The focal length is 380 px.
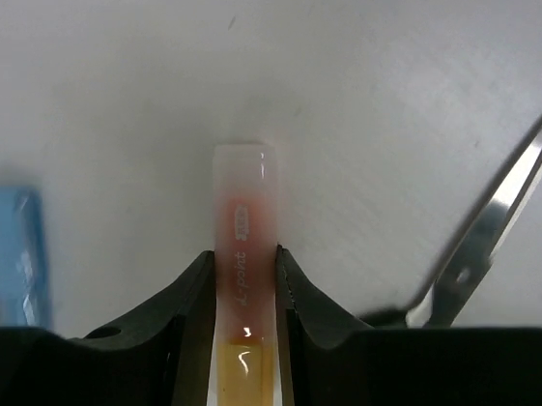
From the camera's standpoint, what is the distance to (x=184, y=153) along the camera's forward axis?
150mm

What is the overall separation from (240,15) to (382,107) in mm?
60

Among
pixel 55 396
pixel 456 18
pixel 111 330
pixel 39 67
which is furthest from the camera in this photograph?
pixel 39 67

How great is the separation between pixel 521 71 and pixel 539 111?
1.5 cm

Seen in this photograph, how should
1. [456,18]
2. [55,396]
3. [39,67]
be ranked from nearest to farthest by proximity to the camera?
[55,396], [456,18], [39,67]

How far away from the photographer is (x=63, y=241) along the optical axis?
0.166 m

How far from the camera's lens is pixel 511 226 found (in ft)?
0.460

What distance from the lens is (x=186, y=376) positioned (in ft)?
0.266

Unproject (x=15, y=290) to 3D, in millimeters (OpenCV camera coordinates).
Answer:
(-111, 38, 161)

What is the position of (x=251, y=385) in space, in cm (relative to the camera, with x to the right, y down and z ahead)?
(-0.8, 7.2, 14.9)

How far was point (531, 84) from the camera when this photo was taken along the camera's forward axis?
12.9cm

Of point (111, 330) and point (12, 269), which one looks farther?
point (12, 269)

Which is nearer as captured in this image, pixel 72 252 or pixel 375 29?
pixel 375 29

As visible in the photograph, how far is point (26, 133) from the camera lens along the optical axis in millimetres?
156

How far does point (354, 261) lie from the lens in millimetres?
151

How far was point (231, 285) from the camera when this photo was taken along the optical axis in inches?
5.67

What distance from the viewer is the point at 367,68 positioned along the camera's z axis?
134mm

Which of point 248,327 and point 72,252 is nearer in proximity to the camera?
point 248,327

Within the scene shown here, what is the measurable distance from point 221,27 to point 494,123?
101mm

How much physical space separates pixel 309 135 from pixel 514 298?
10.0 centimetres

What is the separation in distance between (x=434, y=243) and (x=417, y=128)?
1.72 inches

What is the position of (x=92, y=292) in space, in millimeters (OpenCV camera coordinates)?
(-82, 41, 171)
